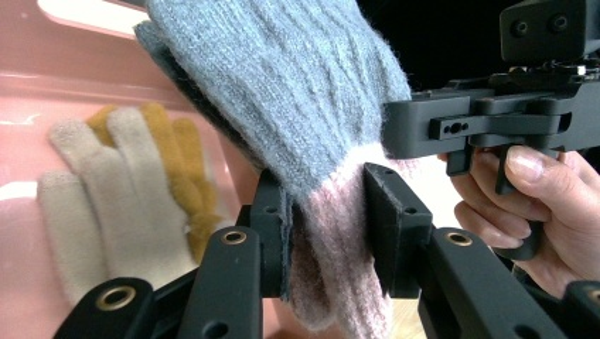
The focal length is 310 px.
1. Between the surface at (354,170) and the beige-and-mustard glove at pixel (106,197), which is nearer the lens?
The closer one is the surface at (354,170).
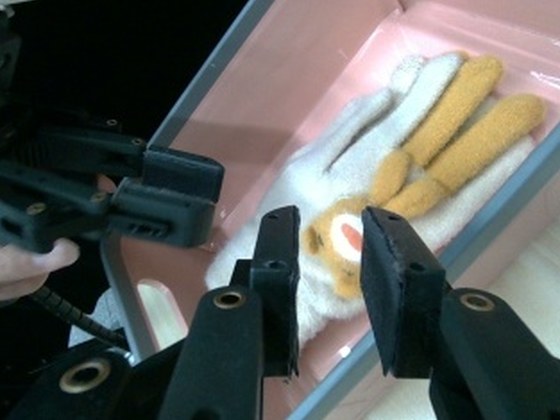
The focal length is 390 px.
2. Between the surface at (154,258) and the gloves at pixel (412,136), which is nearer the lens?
The closer one is the gloves at pixel (412,136).
